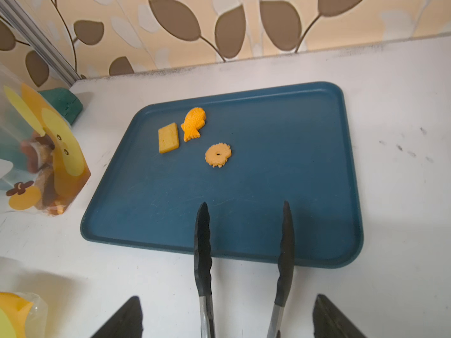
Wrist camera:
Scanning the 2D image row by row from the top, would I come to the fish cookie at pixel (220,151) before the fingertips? Yes
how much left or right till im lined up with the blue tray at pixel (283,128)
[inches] Right by 3.5 in
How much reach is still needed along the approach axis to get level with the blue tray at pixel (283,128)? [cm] 26.9 cm
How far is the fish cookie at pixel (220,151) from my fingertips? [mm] 256 mm
